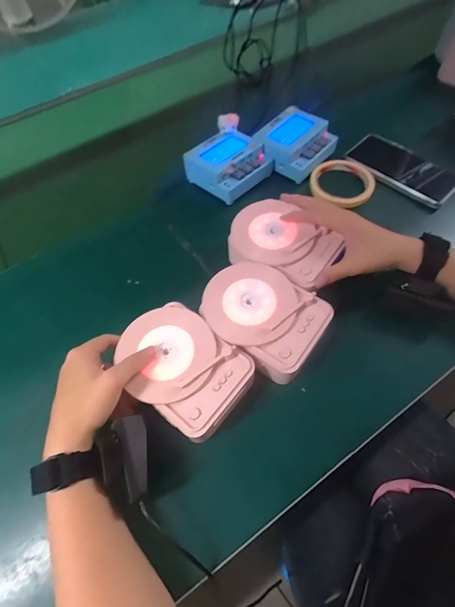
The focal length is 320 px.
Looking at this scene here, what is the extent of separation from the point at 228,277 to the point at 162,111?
2.119 feet

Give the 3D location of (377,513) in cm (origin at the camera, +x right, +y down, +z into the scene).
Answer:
(19.2, 26.9, 40.5)

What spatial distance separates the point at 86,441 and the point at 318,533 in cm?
34.7

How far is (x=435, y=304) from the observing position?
1.149 ft

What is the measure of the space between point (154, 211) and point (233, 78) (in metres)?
0.47

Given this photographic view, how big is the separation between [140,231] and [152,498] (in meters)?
0.91

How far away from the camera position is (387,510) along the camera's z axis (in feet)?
1.31

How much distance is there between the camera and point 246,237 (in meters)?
0.39

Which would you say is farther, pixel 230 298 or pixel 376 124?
pixel 376 124

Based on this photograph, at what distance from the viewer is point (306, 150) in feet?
1.58

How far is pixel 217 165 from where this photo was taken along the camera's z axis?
45.7cm

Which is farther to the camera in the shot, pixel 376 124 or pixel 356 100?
pixel 376 124

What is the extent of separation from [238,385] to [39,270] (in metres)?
0.72

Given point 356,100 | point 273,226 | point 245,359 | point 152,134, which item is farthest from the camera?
point 152,134

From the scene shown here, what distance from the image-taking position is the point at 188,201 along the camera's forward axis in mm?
991

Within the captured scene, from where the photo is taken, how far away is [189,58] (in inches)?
25.78

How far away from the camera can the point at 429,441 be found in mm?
433

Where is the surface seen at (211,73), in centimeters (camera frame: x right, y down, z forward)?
(-3.3, -48.1, 65.9)

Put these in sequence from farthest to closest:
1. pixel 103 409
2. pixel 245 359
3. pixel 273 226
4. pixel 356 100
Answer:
pixel 356 100 → pixel 273 226 → pixel 245 359 → pixel 103 409

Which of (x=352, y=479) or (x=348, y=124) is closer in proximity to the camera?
(x=352, y=479)

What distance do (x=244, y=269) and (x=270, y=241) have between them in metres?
0.05

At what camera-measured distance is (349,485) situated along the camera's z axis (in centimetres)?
42.9

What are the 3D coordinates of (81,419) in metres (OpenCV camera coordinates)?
(-0.125, 0.099, 0.270)
